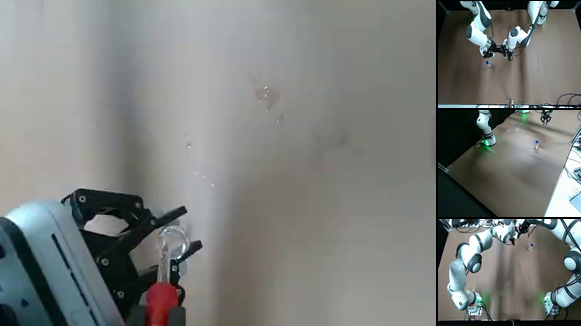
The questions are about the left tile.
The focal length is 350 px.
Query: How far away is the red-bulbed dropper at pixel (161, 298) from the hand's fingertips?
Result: My estimate: 0.4 inches.
